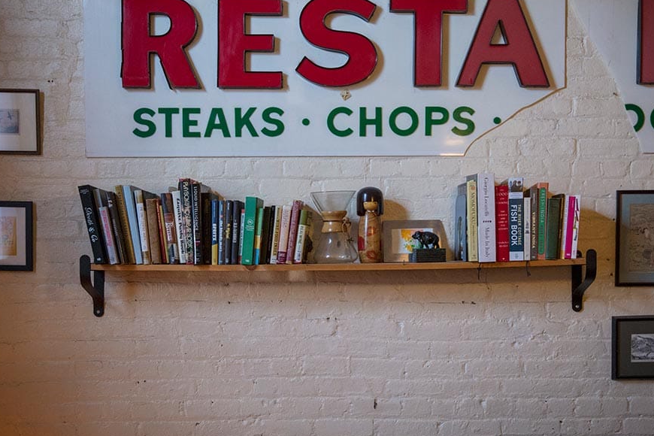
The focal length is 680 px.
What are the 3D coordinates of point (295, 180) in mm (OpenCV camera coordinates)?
(-119, -143, 2532)

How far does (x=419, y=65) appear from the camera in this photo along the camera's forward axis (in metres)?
2.49

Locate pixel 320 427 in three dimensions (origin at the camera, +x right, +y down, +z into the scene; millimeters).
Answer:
(-24, 776, 2557)

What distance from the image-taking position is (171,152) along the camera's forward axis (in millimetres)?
2527

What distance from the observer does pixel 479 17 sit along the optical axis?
2493mm

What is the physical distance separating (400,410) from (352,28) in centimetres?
143

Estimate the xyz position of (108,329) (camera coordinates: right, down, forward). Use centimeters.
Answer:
(-81, 42, 256)

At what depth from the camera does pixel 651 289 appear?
2.55 m

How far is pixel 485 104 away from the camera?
252 centimetres

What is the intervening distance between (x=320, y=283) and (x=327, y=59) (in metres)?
0.84

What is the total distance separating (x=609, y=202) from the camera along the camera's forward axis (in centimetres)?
254

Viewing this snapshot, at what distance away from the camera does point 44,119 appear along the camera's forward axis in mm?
2537

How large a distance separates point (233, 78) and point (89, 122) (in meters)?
0.56

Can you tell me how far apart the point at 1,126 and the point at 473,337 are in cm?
193

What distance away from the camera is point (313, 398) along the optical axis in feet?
8.39

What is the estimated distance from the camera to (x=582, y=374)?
256 cm

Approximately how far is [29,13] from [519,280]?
2.09 m

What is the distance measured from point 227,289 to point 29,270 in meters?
0.74
